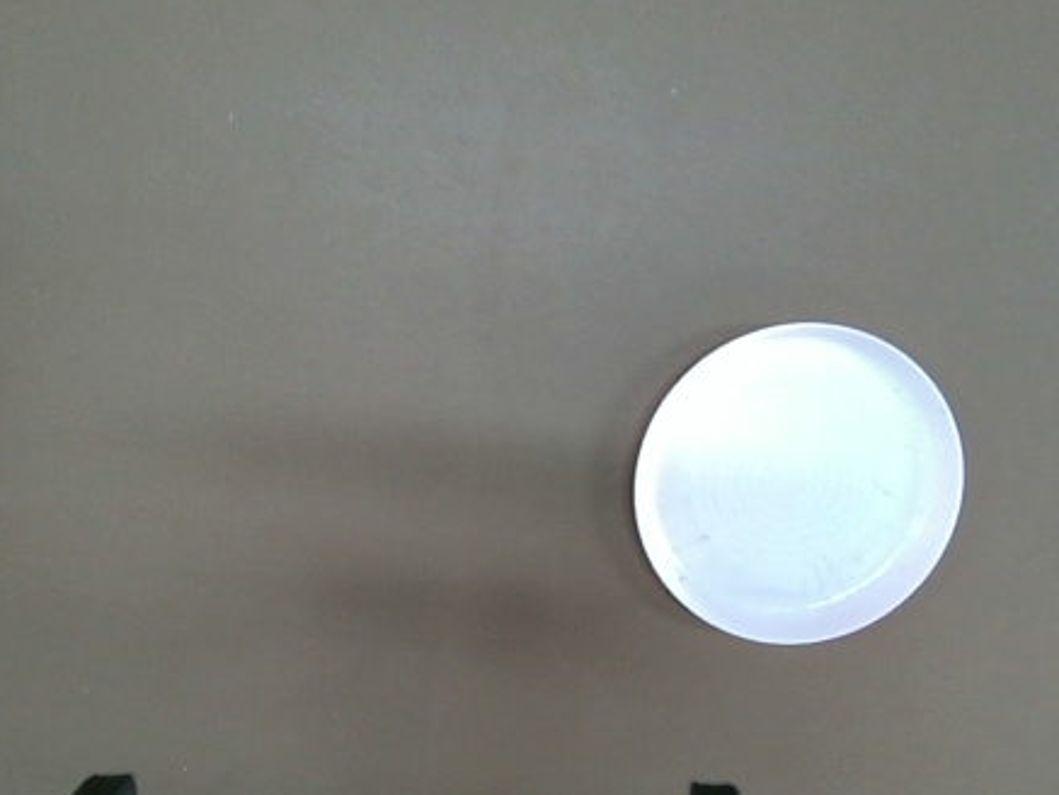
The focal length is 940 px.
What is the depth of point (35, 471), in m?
0.550
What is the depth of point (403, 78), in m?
0.508
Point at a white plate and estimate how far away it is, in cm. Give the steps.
Location: (798, 478)
Edges: (681, 601), (916, 366)
Apparent span = sqrt((916 - 681)^2 + (601 - 366)^2) = 332 px
Real span ≈ 18.7 cm
Distance from the camera = focal length * real span / apparent span = 940 * 18.7 / 332 = 52.9 cm
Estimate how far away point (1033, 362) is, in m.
0.533
